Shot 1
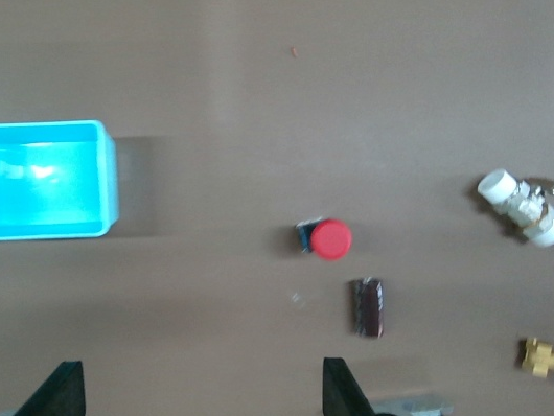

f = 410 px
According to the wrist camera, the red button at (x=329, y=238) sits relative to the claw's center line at 2.1 centimeters up.
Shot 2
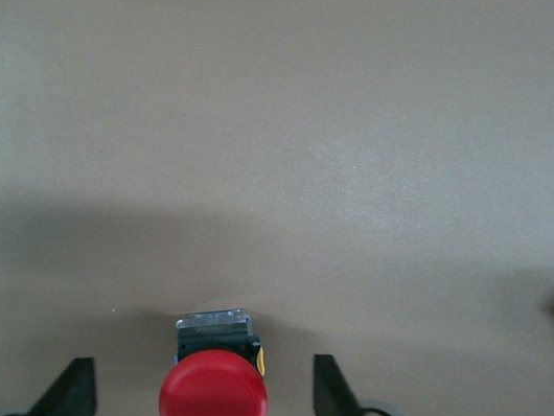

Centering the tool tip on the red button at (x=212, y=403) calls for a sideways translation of 0.4 centimeters to the right.
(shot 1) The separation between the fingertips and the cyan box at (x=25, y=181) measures 36.5 centimeters.
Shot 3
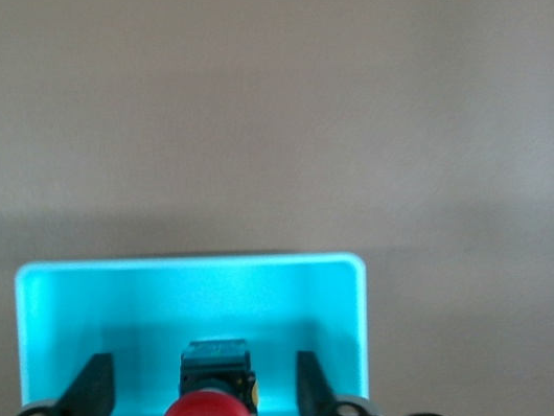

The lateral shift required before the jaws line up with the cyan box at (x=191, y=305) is 1.2 centimeters to the left.
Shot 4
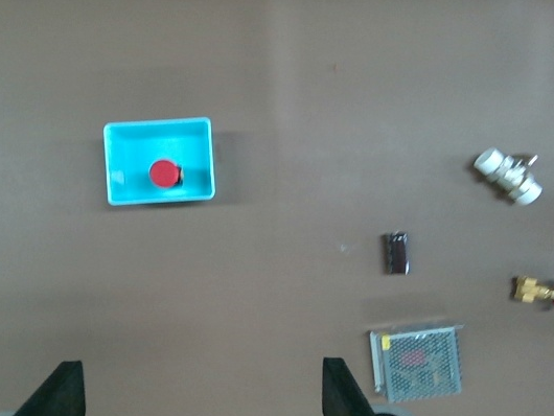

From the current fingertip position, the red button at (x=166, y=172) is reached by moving 7.5 centimeters to the left, 8.6 centimeters up and 37.8 centimeters forward.
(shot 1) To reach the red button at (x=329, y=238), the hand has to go right.
